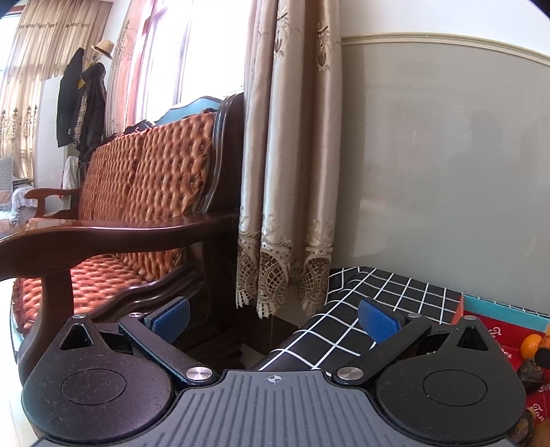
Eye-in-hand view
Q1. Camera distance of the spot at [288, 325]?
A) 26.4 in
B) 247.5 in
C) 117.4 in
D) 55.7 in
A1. A

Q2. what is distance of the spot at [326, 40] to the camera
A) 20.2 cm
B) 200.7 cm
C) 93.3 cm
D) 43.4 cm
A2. D

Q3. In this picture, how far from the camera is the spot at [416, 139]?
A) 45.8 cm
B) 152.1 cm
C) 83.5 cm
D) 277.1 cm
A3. A

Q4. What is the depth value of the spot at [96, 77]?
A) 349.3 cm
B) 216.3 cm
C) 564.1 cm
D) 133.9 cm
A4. D

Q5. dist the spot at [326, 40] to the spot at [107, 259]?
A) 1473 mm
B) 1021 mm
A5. B

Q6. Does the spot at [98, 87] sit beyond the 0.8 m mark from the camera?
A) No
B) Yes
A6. B

